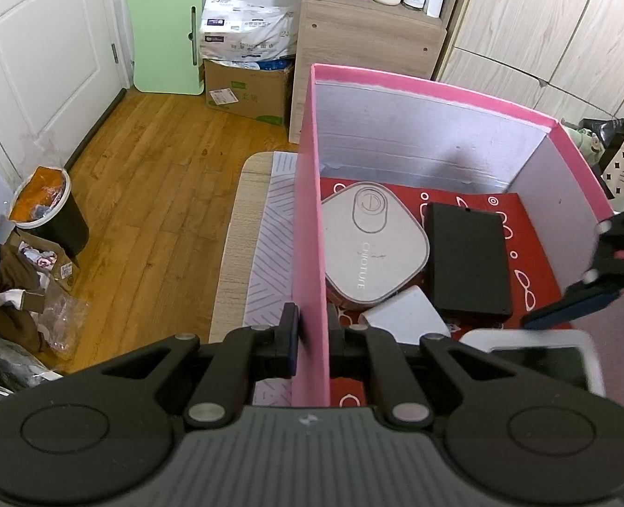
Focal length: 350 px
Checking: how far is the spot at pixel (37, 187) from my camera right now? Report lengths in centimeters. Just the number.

72

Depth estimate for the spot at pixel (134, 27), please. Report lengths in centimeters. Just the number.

114

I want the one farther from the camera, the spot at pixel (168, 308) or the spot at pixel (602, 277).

spot at pixel (168, 308)

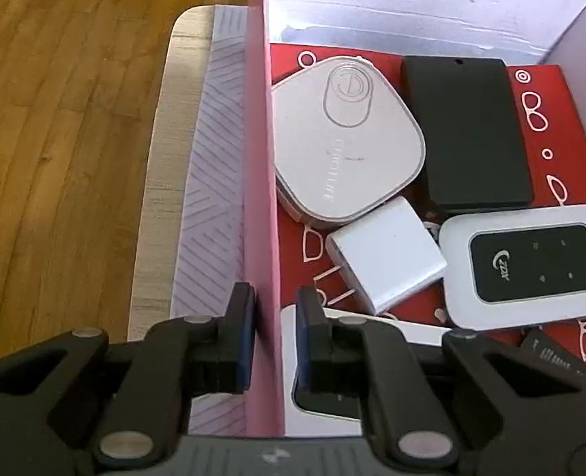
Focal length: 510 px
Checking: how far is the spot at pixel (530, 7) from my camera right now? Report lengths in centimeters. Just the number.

25

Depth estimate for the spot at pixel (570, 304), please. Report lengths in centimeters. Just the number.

22

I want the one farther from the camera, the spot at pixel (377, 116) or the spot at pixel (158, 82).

spot at pixel (158, 82)

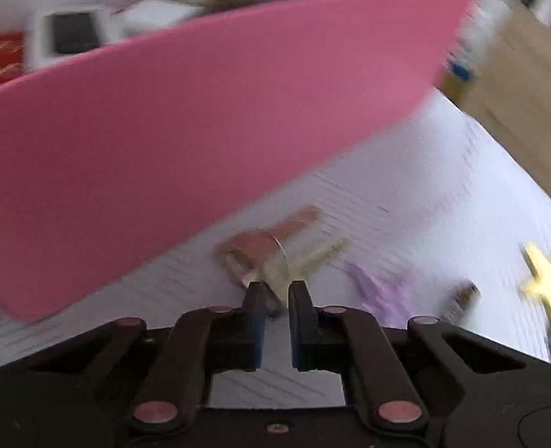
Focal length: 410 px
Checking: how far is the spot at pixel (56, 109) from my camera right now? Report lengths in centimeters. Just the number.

9

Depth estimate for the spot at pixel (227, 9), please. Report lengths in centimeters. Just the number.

25

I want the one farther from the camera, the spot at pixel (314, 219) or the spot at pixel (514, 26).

spot at pixel (514, 26)

